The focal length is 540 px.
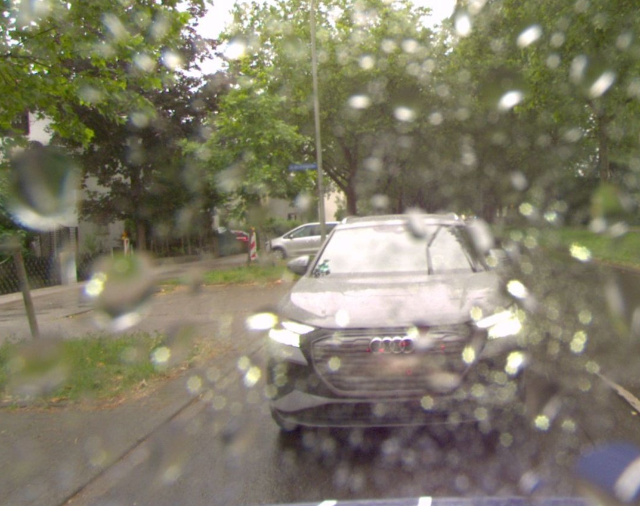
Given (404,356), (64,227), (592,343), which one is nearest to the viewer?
(404,356)

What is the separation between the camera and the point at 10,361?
23.9ft

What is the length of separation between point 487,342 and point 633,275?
1166cm

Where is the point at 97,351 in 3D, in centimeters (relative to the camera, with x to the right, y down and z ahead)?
(-259, 118, 741)

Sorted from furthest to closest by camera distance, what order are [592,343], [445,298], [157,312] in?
[157,312], [592,343], [445,298]

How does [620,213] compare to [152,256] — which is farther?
[620,213]

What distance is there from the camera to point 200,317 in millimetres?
11234

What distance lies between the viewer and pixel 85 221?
23977 mm

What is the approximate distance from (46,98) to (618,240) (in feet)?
67.6

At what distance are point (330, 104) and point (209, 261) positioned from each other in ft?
34.2

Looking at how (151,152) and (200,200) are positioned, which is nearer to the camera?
(151,152)

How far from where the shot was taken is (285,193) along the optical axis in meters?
16.1

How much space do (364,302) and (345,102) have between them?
2526cm

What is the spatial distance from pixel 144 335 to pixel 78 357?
6.78 ft

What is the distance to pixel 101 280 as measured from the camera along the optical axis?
67.4ft

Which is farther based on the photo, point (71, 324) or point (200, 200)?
point (200, 200)

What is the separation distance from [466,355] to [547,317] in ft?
19.1

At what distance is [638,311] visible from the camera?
27.2 ft

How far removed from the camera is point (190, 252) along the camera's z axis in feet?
92.4

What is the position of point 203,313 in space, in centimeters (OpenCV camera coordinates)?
(-214, 118, 1157)

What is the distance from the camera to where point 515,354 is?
11.4ft

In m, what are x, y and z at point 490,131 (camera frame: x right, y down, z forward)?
(13.00, -9.09, 38.75)

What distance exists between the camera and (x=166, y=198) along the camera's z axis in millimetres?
25620
